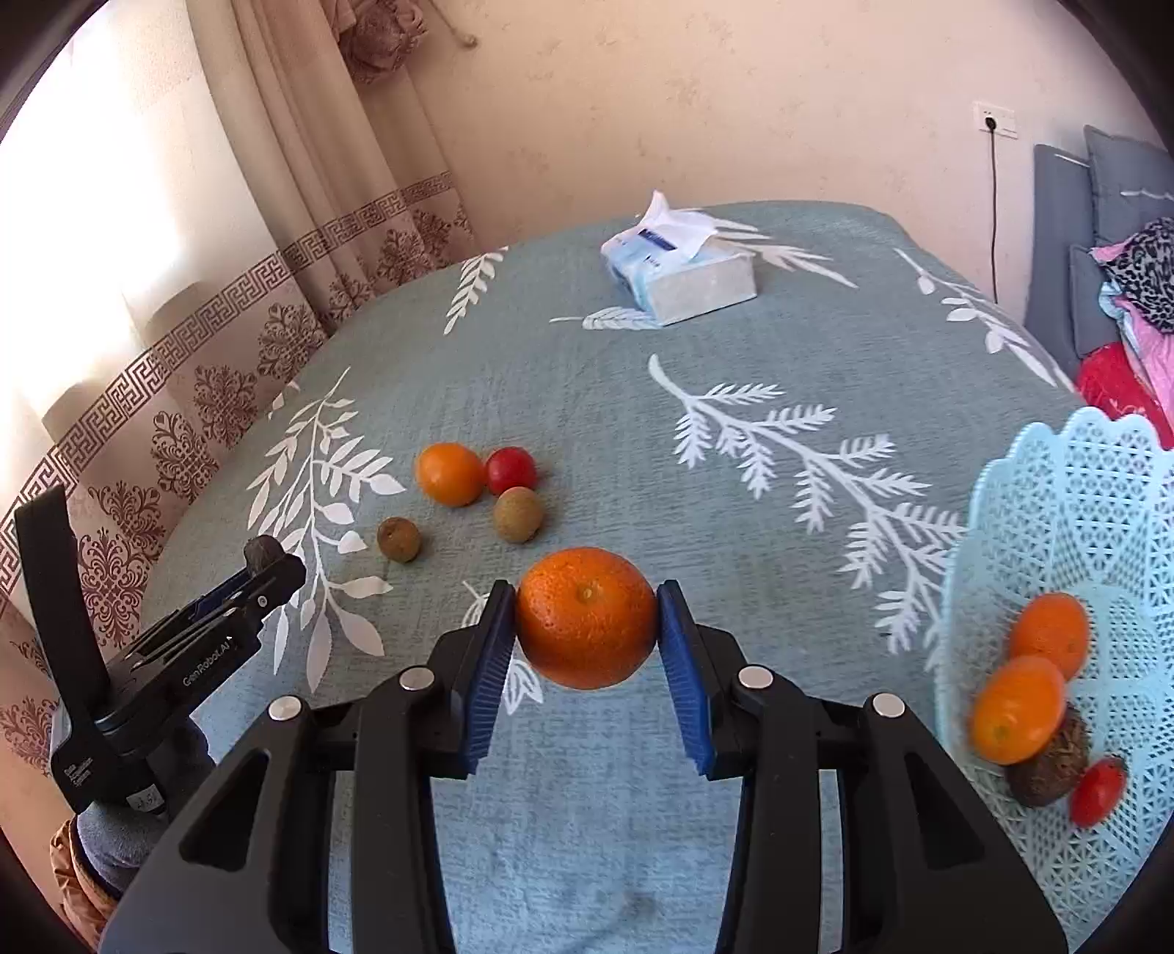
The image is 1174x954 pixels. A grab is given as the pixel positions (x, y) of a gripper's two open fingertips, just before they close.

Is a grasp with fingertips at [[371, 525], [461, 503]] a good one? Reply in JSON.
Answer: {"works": false, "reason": "misses"}

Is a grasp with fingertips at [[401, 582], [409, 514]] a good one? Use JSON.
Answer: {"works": true}

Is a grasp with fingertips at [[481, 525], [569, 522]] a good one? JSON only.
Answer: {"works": true}

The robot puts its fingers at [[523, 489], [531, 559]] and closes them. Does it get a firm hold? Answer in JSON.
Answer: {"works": false, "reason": "blocked"}

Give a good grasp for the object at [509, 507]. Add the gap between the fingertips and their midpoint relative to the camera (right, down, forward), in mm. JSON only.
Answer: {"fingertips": [[483, 548], [562, 499]], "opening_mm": 49, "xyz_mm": [-30, 22, 233]}

